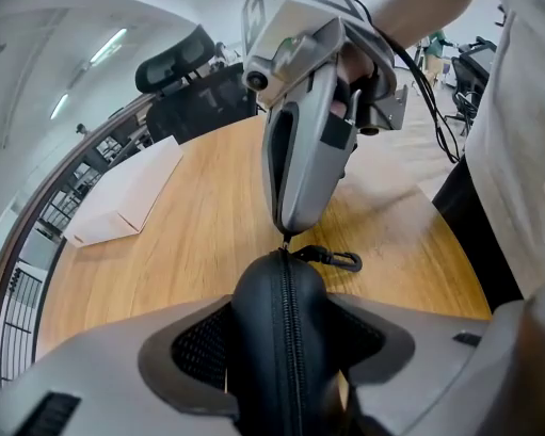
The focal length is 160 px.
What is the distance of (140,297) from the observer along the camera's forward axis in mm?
157

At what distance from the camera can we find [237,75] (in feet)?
1.469

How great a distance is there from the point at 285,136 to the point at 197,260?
0.509 feet

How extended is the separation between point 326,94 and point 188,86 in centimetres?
69.5

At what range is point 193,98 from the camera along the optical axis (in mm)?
498

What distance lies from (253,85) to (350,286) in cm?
18.0

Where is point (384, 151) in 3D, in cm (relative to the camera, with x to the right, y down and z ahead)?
(16.7, -9.9, 20.1)

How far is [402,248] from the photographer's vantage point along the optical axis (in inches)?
4.77

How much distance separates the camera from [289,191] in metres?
0.093

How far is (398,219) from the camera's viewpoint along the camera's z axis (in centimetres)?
13.9

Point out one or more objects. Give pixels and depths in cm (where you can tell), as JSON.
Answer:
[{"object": "black clip", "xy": [332, 258], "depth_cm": 13.4}, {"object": "black glasses case", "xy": [282, 350]}, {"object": "white box", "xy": [124, 200]}]

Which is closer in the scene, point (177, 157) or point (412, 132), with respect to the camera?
point (177, 157)

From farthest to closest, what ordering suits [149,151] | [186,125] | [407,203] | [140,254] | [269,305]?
[186,125], [149,151], [140,254], [407,203], [269,305]

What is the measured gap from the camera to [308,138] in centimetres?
7.9

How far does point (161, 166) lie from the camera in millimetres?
292

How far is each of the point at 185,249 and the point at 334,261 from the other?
0.554 ft

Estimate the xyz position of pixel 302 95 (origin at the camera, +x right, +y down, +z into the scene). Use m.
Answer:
(0.018, -0.076, 0.084)

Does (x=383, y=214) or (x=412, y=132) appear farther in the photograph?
(x=412, y=132)
